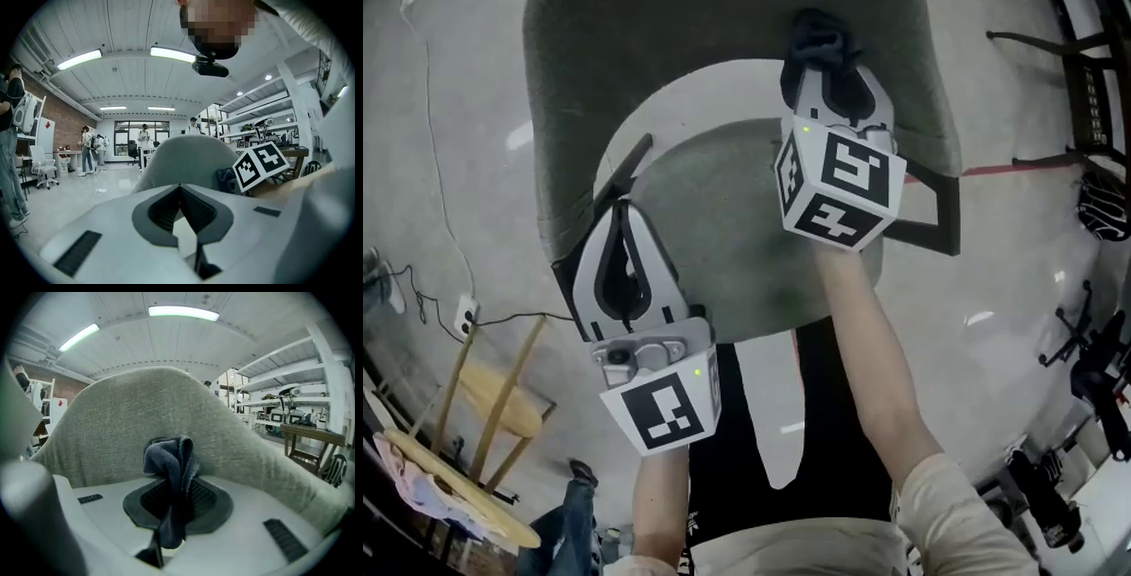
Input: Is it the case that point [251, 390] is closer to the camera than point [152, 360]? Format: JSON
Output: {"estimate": true}
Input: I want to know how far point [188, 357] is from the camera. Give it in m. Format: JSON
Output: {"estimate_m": 2.45}
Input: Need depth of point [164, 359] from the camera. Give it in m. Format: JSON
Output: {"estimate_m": 2.57}
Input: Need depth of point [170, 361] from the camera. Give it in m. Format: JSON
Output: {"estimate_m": 2.71}
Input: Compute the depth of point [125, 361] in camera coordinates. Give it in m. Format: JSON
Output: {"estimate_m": 2.26}
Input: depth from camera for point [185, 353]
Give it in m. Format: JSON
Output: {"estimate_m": 2.26}
